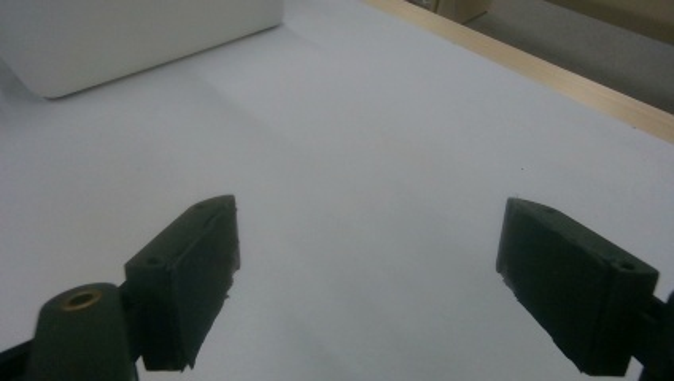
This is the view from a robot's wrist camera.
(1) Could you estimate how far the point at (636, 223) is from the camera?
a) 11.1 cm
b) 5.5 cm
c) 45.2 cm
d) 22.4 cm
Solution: d) 22.4 cm
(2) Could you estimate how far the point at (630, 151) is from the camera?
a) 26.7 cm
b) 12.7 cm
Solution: a) 26.7 cm
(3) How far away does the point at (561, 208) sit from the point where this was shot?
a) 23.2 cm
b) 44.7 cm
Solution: a) 23.2 cm
